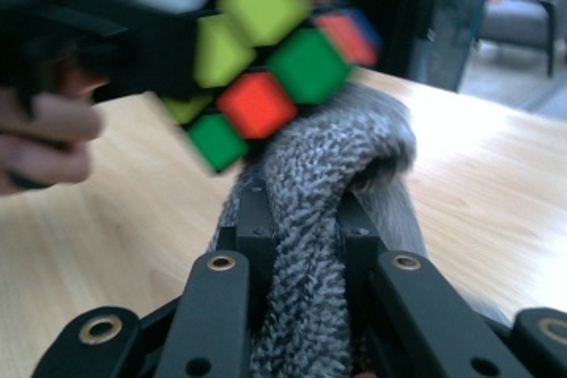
Measure the width of the cube from the image. (Unit: centimetres) Digits only.
=> 1.6
How far is the cloth from me, looking through this camera? (Unit: centimetres) Digits only.
=> 7.9
Distance of the cube from the lens? (Unit: centimetres) Digits only.
=> 9.0
